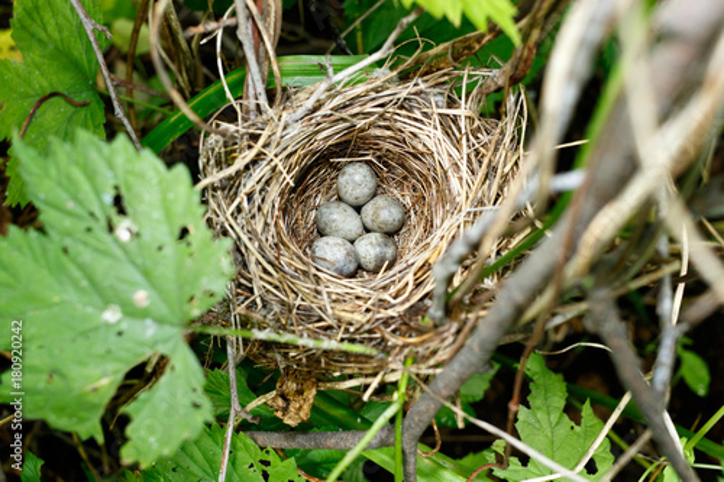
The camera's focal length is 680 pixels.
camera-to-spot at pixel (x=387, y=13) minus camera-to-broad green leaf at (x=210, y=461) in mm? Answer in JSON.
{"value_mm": 63}

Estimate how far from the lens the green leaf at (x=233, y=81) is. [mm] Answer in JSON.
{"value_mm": 287}

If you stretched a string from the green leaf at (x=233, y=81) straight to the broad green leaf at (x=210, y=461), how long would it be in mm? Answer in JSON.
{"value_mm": 156}

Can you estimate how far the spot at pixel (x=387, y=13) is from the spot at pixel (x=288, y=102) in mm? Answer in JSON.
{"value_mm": 87}

